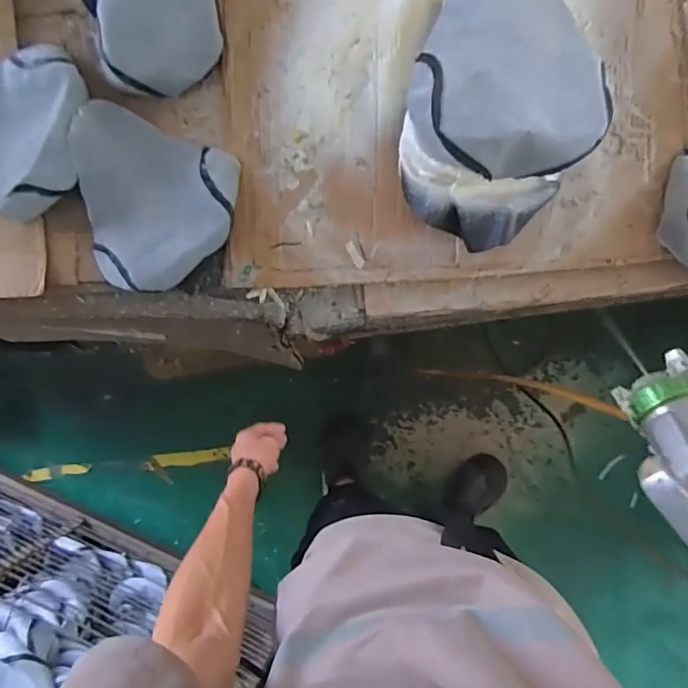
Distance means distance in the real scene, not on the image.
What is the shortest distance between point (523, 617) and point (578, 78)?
0.514 metres

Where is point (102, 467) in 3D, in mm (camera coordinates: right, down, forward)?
(-761, 386, 1518)

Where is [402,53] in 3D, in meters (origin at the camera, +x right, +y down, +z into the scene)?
(0.071, -0.384, 0.714)

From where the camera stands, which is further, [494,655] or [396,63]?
[396,63]

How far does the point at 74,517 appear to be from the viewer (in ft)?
4.545

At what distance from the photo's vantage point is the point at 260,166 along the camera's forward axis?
0.719 meters

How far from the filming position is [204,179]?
68.9 cm

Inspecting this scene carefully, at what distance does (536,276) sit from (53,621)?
43.88 inches

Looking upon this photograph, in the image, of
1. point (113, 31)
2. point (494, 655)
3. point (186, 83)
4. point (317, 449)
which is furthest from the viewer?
point (317, 449)

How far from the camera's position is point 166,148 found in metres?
0.708

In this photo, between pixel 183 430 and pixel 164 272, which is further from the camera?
pixel 183 430

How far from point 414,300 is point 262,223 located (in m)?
0.238

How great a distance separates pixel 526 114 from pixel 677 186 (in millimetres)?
260

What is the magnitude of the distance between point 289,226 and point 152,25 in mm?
290

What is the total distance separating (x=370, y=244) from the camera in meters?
0.717

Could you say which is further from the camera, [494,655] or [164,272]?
[164,272]

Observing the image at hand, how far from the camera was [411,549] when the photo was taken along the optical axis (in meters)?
0.498

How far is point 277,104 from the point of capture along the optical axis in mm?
717

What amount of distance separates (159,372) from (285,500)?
529 millimetres

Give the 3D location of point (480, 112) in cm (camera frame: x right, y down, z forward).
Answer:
(13.1, -22.9, 54.3)

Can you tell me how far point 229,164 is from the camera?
27.97 inches

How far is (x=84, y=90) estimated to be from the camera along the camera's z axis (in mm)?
670

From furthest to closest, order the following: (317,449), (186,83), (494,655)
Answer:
(317,449)
(186,83)
(494,655)
